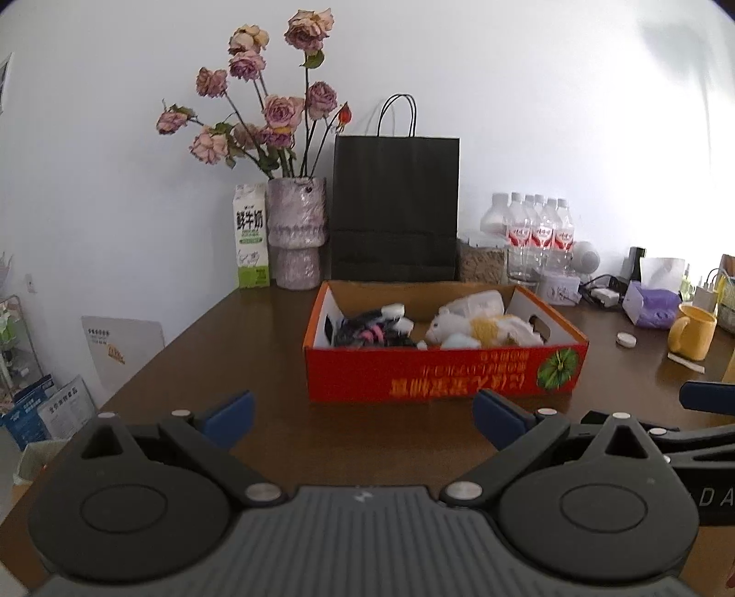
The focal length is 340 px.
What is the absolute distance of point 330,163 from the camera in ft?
2.39

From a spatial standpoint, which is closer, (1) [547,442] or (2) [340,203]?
(1) [547,442]

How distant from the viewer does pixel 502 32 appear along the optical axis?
57.6 cm

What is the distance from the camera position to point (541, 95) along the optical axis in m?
0.63

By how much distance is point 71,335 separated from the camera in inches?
39.55

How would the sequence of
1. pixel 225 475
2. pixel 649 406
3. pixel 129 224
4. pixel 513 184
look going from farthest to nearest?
pixel 129 224
pixel 513 184
pixel 649 406
pixel 225 475

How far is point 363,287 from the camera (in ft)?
1.81

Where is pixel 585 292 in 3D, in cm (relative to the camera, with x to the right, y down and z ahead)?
(53.5, -3.7, 70.4)

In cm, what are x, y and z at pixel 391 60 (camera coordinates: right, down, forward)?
(6.2, -56.5, 63.7)

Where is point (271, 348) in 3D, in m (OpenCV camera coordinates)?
(-0.137, 0.060, 0.491)

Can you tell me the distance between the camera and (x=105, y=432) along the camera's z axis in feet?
0.23

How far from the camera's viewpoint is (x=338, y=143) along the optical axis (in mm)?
633

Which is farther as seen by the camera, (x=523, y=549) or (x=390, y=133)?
(x=390, y=133)

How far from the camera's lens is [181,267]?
0.86 meters

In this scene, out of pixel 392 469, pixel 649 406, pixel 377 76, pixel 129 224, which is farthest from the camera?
pixel 129 224

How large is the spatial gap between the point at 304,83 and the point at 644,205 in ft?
3.11

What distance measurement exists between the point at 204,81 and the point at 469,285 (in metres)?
0.62

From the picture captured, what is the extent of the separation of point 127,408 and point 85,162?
0.97 m

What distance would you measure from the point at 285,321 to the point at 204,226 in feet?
1.44

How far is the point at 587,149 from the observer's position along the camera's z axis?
0.66 m

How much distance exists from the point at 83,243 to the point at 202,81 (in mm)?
777

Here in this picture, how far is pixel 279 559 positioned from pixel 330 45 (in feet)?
2.90

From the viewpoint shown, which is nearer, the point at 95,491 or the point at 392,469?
the point at 95,491
